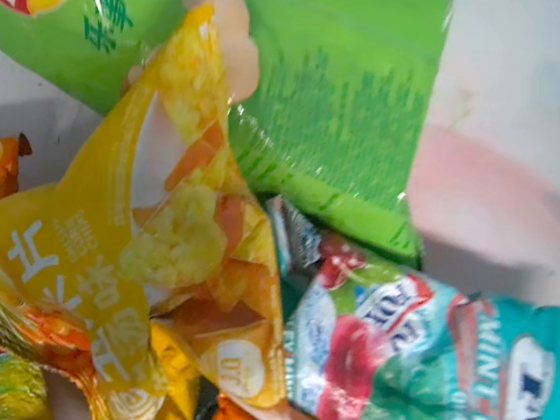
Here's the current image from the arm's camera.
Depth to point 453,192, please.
29cm
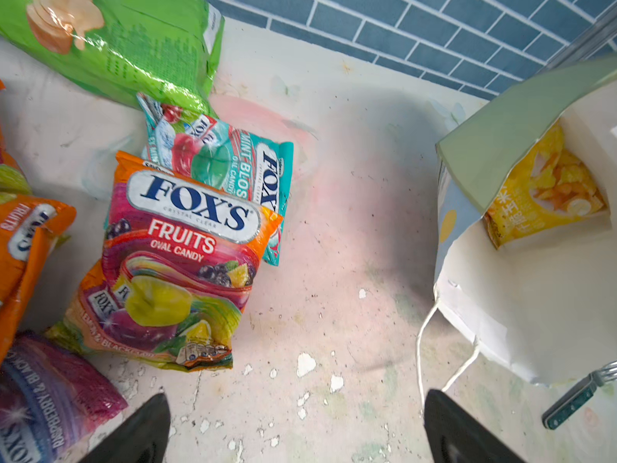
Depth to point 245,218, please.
20cm
